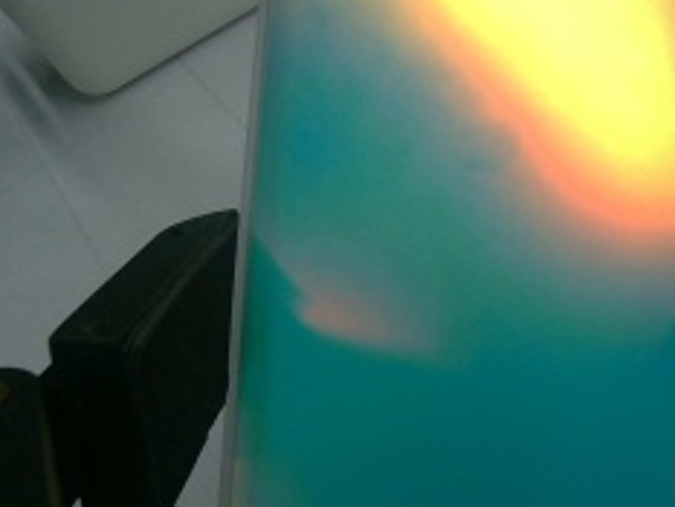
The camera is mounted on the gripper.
In terms of distance from the camera, does the point at (70,230) exceed the point at (609,473)?
a. No
b. Yes
b. Yes
From this vantage point, how far off is the point at (493,224)?
a. 3.1 inches
b. 1.5 inches
c. 2.2 inches
a. 3.1 inches
Distance between the point at (493,224) and the point at (572,149) please
0.6 inches
How much is the distance from the point at (470,279) to the point at (395,479)?
1.0 inches
How far off is the point at (572,149) from whoever took this picture?
a. 5.1 inches
b. 3.1 inches
b. 3.1 inches
camera to the point at (470,279) distance pls
a. 3.1 inches
b. 5.6 inches
a. 3.1 inches
What's the as-the-crow-flies distance from the point at (609,473) to the point at (70,230)?
a. 11.9 inches
b. 2.5 inches
c. 5.4 inches
a. 11.9 inches
